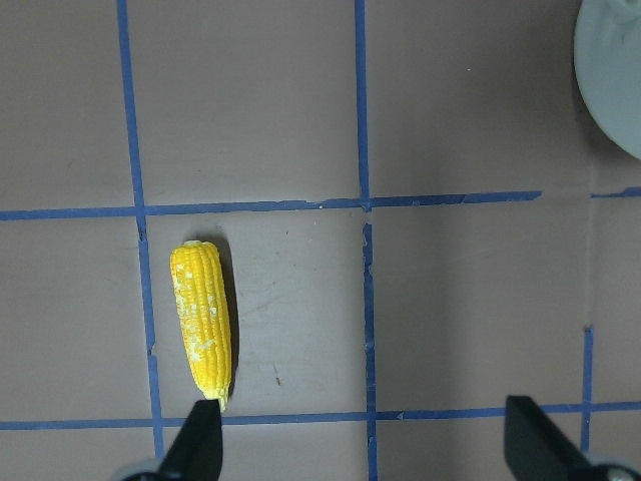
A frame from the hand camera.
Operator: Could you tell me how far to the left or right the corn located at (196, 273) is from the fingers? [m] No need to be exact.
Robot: left 0.14
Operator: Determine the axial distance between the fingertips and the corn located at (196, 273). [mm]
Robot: 296
